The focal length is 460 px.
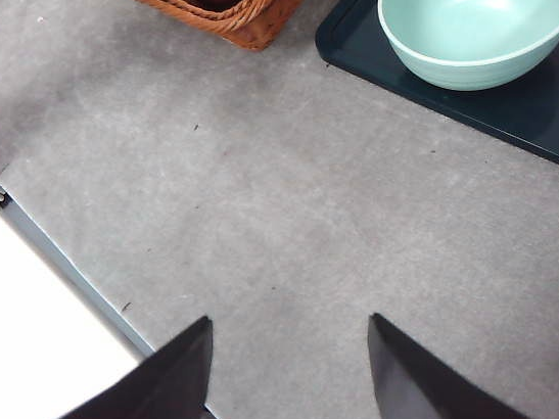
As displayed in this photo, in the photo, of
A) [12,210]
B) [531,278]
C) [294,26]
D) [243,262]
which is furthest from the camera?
[12,210]

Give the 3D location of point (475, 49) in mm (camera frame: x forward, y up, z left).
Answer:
(333, 115, -141)

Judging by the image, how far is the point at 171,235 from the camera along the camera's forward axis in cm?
36.0

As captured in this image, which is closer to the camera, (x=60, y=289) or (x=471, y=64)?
(x=471, y=64)

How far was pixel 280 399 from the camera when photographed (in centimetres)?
28.2

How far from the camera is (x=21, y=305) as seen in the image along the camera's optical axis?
37.9 centimetres

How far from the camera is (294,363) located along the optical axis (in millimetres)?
288

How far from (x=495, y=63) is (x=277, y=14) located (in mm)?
190

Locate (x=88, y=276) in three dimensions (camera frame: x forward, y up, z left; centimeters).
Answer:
(37.1, -5.4, 15.2)

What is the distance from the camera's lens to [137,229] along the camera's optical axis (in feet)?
1.23

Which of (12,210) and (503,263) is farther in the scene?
(12,210)

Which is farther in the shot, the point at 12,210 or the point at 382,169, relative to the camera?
the point at 12,210

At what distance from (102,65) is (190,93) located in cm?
12.1

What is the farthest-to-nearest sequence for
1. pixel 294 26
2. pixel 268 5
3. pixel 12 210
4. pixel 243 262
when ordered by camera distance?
1. pixel 12 210
2. pixel 294 26
3. pixel 268 5
4. pixel 243 262

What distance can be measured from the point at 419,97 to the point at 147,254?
0.24 metres

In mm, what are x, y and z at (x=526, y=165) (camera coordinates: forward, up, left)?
(291, 28, -156)

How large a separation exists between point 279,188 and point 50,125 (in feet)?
0.86

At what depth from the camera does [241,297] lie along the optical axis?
12.53 inches

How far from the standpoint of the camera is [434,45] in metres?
0.34

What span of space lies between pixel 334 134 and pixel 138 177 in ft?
0.56

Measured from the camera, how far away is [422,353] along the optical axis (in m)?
0.10

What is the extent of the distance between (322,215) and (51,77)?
35.0cm

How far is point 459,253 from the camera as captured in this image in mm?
282
